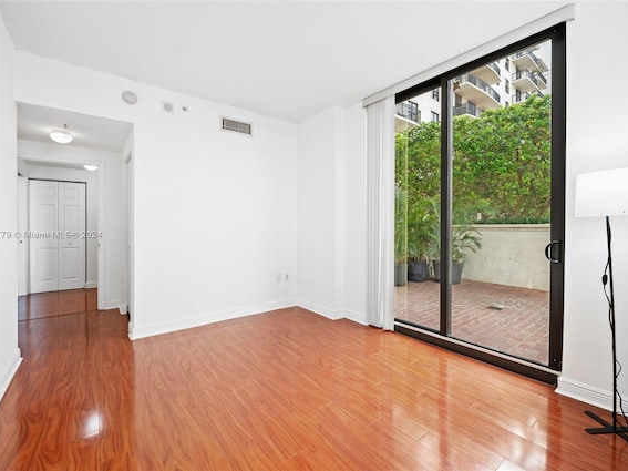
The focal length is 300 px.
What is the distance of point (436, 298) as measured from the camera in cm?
327

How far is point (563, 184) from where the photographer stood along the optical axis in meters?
2.32

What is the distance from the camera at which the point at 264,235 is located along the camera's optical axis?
4490mm

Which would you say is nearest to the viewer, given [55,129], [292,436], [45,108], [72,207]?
[292,436]

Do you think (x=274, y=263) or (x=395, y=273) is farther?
(x=274, y=263)

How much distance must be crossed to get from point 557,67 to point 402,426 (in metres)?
2.84

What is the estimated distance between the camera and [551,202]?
94.4 inches

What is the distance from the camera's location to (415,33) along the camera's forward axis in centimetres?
253

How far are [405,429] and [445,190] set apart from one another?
7.28 ft

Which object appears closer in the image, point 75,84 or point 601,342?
point 601,342

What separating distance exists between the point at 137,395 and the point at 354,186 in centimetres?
319

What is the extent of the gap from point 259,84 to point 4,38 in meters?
2.13

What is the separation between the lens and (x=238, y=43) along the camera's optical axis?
8.82 ft

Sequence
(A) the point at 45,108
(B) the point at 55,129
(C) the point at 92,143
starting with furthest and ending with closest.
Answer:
(C) the point at 92,143 → (B) the point at 55,129 → (A) the point at 45,108

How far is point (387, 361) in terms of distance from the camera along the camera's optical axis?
2787mm

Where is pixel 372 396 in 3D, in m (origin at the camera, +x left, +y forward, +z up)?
(-0.43, 2.22, -1.18)

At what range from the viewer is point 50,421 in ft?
6.32

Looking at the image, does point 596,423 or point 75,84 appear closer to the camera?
point 596,423

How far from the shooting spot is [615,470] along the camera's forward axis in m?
1.52

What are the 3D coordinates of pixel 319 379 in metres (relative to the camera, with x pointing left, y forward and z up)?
(-0.05, 2.47, -1.18)

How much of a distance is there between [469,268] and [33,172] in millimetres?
7300

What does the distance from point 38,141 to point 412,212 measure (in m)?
5.04

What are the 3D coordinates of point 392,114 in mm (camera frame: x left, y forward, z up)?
(-927, 3571, 1421)
